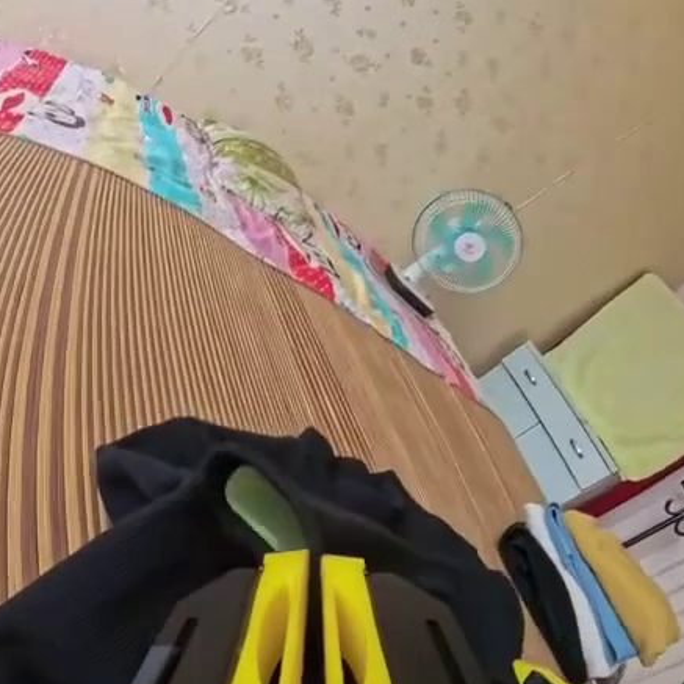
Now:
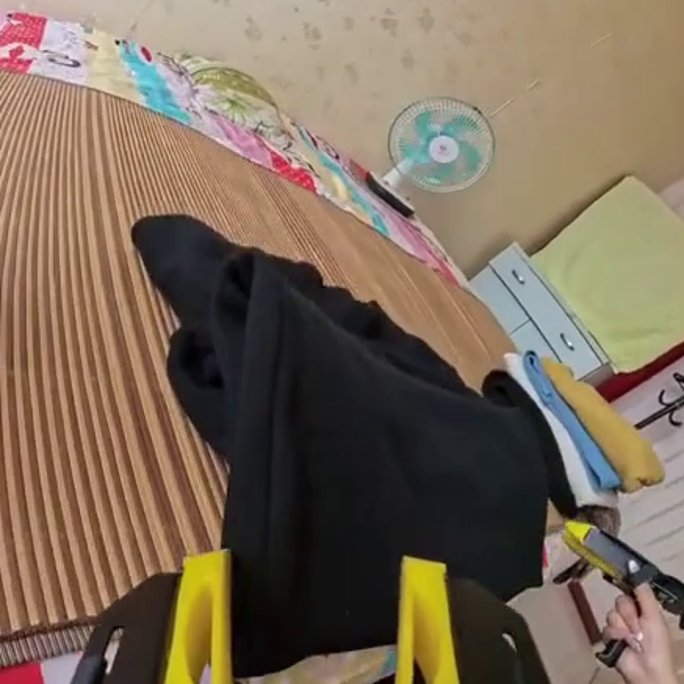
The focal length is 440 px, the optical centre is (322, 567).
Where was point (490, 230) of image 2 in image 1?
[507, 329]
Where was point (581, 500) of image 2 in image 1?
[593, 674]
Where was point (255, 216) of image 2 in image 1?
[260, 352]
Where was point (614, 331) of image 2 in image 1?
[624, 437]
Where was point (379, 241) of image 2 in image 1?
[397, 359]
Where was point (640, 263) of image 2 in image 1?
[655, 367]
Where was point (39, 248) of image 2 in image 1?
out of view
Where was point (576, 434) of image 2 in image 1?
[595, 598]
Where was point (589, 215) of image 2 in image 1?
[605, 314]
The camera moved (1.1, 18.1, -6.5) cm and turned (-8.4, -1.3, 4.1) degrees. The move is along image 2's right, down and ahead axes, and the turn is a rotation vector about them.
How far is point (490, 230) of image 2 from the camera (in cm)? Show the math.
In image 1: (507, 329)
Lens distortion: too large to triangulate
Depth ≈ 181.0 cm
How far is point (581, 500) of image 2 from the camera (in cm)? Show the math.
In image 1: (593, 674)
Lens distortion: too large to triangulate
Depth ≈ 78.5 cm
